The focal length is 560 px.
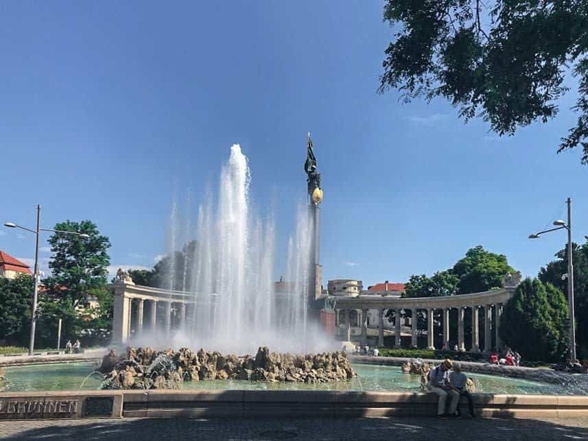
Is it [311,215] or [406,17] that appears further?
[311,215]

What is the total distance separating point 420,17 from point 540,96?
405cm

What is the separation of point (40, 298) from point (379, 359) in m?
44.8

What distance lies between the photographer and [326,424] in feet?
41.9

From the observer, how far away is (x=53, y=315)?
6469cm

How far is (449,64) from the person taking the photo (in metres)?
15.6

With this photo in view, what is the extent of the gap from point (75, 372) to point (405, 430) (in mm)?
23525

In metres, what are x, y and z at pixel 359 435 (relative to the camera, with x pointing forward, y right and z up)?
(11.55, 1.35, -4.46)

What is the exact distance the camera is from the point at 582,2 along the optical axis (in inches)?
502

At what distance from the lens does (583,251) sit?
67.7 metres

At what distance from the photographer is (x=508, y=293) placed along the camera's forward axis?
189 ft

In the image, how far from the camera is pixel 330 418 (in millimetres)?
13432

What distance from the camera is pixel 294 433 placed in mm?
11797

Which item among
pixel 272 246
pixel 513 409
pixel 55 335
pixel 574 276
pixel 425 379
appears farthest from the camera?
pixel 55 335

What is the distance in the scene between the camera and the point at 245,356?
2713cm

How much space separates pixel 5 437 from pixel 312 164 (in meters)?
70.6

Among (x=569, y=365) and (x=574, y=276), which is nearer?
(x=569, y=365)

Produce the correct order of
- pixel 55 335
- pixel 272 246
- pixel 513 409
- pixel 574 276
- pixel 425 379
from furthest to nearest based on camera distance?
pixel 55 335
pixel 574 276
pixel 272 246
pixel 425 379
pixel 513 409

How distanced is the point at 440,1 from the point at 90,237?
206ft

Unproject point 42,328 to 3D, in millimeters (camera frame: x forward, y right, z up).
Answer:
(66264, -29773, -12821)

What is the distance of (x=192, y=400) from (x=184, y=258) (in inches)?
1344

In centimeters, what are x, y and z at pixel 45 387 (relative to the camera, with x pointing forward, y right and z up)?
(2272, -1007, -679)

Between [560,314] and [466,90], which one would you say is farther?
[560,314]
